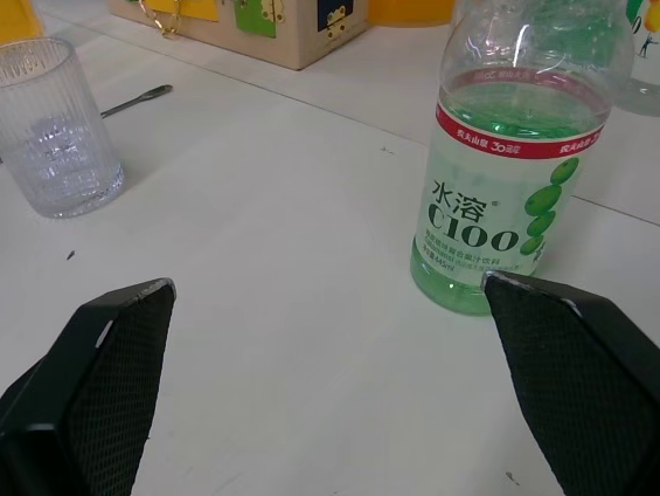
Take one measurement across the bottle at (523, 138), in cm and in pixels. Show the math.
Physical span: about 5.8 cm
Endpoints: (440, 98), (582, 166)
Span in the image = sqrt((582 - 440)^2 + (166 - 98)^2) = 157 px
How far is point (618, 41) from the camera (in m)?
0.147
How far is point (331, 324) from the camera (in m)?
0.232
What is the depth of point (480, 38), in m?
0.162
